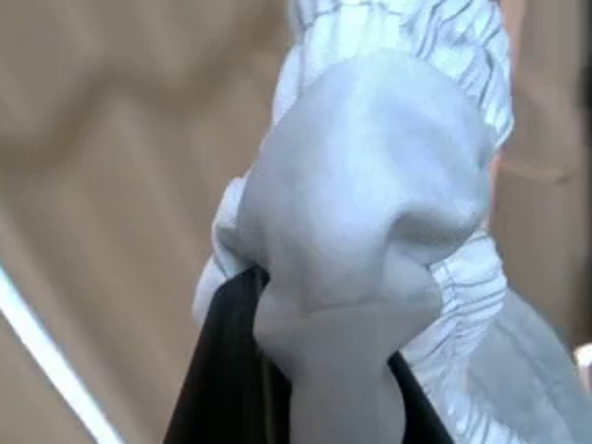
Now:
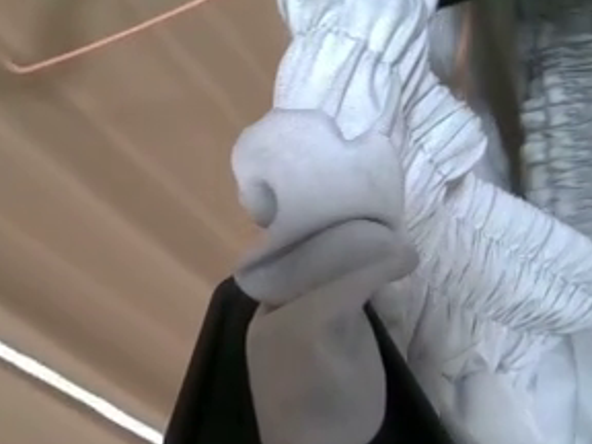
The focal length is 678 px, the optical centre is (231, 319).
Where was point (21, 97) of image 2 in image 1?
[161, 117]
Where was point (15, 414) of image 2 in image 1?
[18, 404]
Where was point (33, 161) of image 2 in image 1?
[145, 178]
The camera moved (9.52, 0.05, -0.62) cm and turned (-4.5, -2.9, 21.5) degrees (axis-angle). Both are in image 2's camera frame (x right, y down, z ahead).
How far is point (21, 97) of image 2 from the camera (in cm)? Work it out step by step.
Match in image 1: (161, 117)
Lens distortion: small
Corrected for the turn = (161, 117) rotated by (4.5, 2.9, -21.5) degrees = (113, 95)
Disparity in x = 113 - 21 = 92 px
Pixels from centre = 113 - 231 = -118 px
Depth = (focal length * move right - pixels from centre * move ahead) / disparity = (678 * 9.52 - (-118) * (-0.62)) / 92 = (6454.56 - 73.16) / 92 = 6381.4 / 92 = 69.4 cm
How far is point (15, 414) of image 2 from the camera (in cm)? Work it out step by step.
Match in image 1: (18, 404)
Lens distortion: small
Corrected for the turn = (18, 404) rotated by (4.5, 2.9, -21.5) degrees = (91, 415)
Disparity in x = 91 - 15 = 76 px
Pixels from centre = 91 - 231 = -140 px
Depth = (focal length * move right - pixels from centre * move ahead) / disparity = (678 * 9.52 - (-140) * (-0.62)) / 76 = (6454.56 - 86.8) / 76 = 6367.76 / 76 = 83.8 cm
